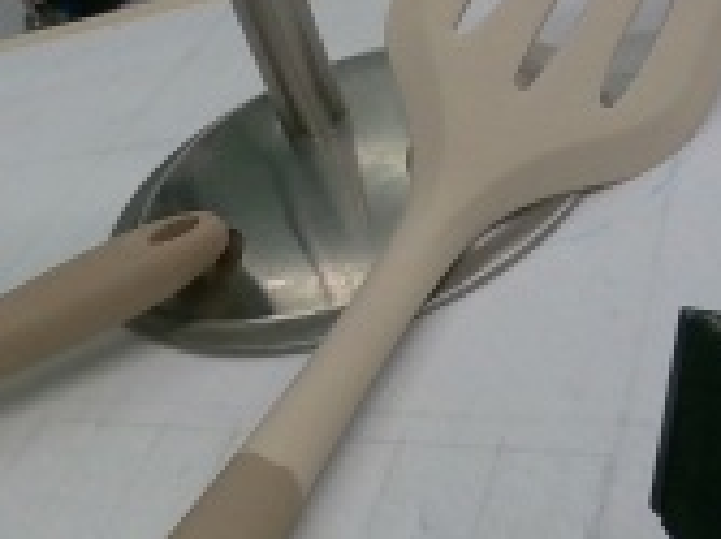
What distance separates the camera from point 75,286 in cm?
22.8

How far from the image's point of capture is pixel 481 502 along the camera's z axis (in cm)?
17.1

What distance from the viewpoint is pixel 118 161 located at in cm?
33.9

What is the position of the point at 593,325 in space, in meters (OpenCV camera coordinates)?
(0.046, 0.012, 0.198)

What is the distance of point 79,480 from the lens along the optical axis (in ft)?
0.678

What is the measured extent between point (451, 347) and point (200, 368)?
6.2 cm

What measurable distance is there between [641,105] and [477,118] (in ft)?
0.125

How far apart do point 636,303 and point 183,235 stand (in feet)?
0.346

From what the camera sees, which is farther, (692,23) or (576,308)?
(692,23)

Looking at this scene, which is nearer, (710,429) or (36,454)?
(710,429)

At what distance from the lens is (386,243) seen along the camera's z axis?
226 mm

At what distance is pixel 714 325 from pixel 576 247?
0.407 feet

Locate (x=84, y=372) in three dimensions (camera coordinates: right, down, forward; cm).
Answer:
(-7.3, 2.7, 23.9)

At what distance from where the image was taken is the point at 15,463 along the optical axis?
0.218 meters

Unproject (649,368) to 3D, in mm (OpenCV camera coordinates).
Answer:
(53, 19, 185)

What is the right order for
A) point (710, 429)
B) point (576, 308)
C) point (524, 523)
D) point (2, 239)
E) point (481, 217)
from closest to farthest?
point (710, 429) → point (524, 523) → point (576, 308) → point (481, 217) → point (2, 239)

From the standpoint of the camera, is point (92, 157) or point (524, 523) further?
point (92, 157)

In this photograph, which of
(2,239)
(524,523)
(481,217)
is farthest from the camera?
(2,239)

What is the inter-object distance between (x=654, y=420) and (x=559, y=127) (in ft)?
0.268

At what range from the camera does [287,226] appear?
0.797 feet

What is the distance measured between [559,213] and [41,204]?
0.193 meters

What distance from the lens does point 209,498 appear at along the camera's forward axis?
6.53 inches

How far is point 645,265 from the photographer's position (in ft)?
0.682
